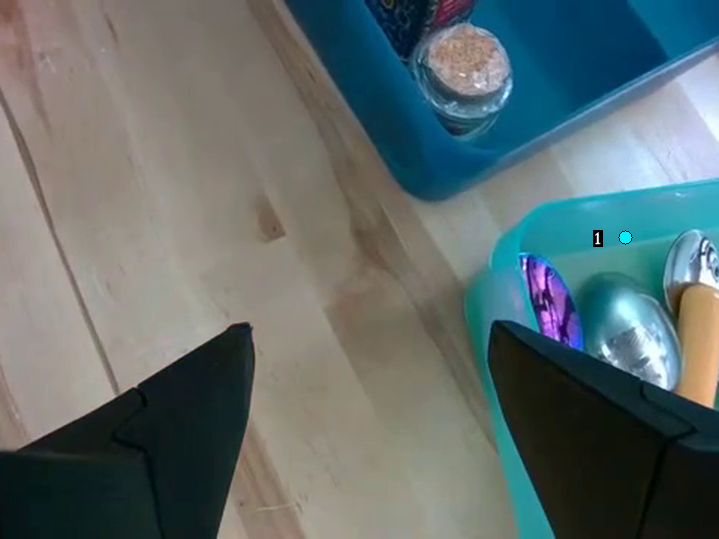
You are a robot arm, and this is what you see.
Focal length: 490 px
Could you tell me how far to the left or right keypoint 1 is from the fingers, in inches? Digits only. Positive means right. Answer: +4.6
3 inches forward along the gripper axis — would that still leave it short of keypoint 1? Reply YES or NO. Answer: YES
